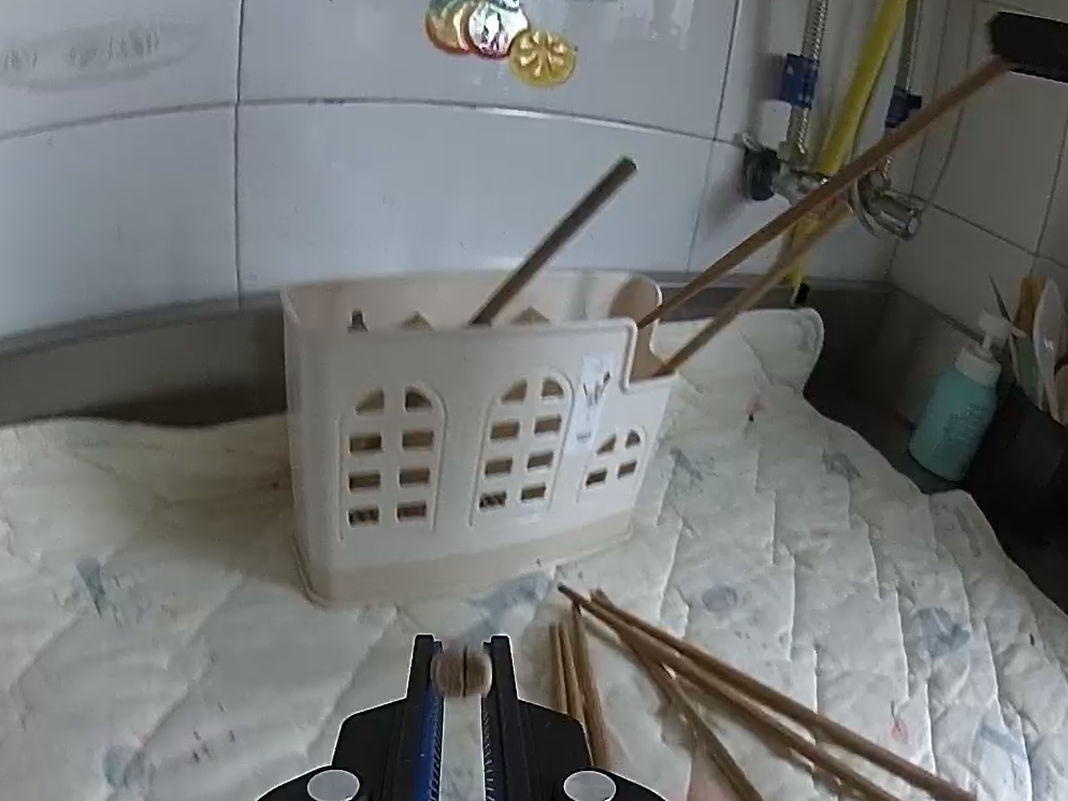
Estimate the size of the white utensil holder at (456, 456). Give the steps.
True size ≈ 15.6 cm
Opposite edges: (473, 273), (491, 582)
Size in the image = √((491 - 473)² + (582 - 273)²) = 310 px
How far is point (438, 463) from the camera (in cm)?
28.8
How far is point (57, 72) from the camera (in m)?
0.23
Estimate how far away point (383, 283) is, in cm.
29.5
